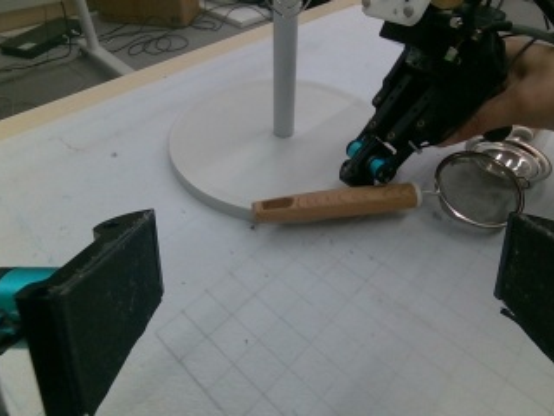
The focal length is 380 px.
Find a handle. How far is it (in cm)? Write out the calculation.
Position in the image: (366, 200)
Edge pixels: (253, 213), (420, 194)
Apparent size = √((420 - 253)² + (213 - 194)²) = 168 px
Real size ≈ 12.2 cm
Distance = focal length · real size / apparent size = 380 · 12.2 / 168 = 27.6 cm
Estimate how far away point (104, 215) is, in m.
0.287
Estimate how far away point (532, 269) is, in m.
0.081
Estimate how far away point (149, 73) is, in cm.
45.2
